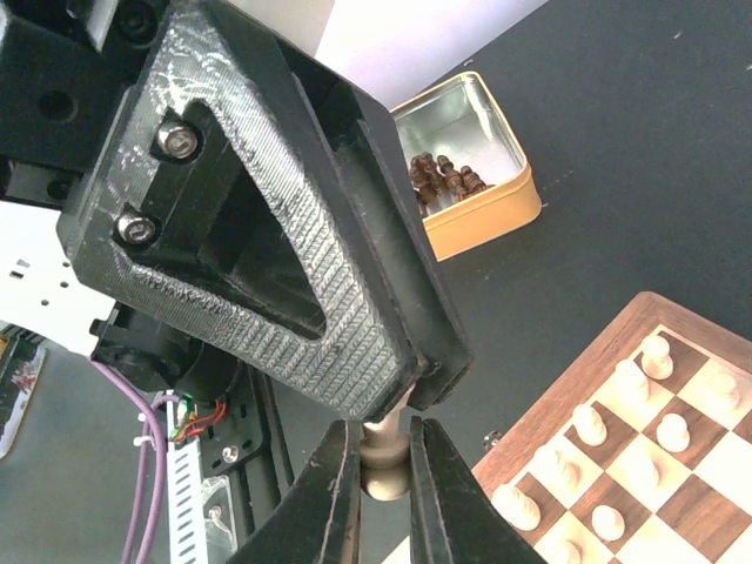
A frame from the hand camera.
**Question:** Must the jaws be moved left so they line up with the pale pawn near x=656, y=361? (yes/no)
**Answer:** No

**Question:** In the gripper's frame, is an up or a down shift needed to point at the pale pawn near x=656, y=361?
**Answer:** Down

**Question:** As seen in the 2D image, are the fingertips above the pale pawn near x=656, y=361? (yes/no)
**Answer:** No

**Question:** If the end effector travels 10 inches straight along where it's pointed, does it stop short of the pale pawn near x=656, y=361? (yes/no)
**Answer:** No

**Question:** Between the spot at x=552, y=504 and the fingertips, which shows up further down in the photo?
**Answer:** The spot at x=552, y=504

